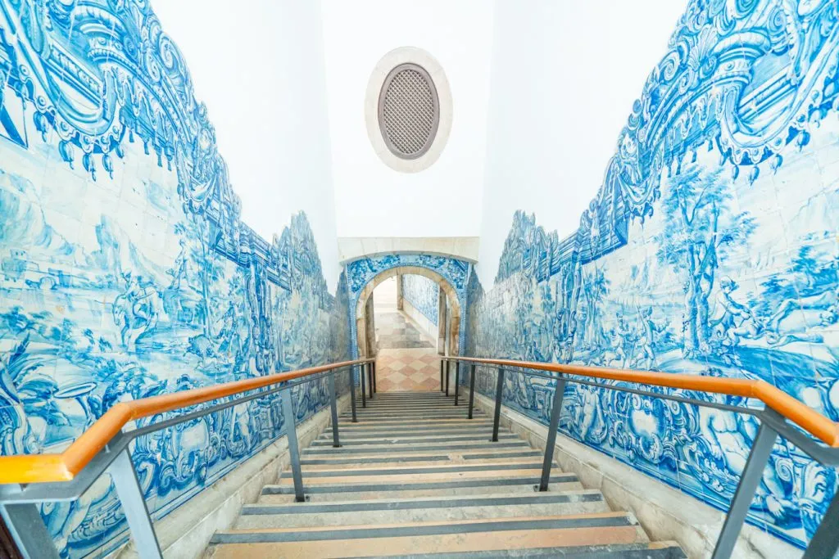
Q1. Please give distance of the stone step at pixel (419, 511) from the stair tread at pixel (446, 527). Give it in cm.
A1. Approx. 27.0 cm.

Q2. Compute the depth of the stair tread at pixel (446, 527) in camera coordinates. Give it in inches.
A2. Approx. 64.5 in.

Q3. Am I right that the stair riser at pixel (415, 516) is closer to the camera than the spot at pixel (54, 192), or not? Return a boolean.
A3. False

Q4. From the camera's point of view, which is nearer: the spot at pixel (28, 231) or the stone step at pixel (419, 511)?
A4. The spot at pixel (28, 231).

